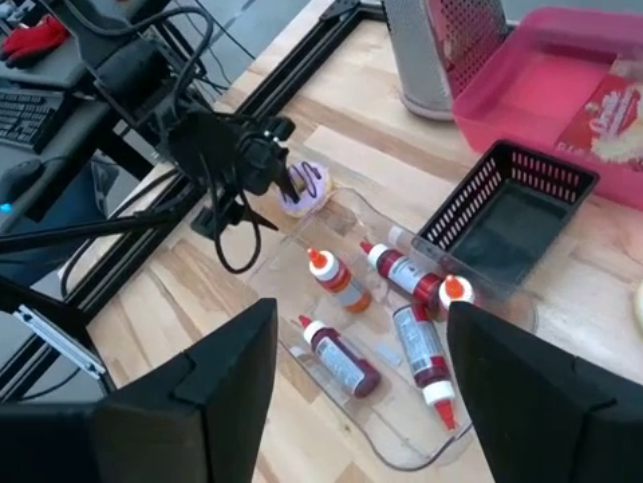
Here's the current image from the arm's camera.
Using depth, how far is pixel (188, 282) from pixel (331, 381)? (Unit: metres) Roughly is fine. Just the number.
0.29
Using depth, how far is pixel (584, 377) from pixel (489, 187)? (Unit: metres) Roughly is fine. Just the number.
0.45
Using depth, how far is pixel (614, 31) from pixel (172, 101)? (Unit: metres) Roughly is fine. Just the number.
0.49
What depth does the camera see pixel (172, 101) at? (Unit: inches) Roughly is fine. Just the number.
16
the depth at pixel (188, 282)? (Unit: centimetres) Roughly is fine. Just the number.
66
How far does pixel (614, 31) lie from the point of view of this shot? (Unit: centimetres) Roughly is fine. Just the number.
49
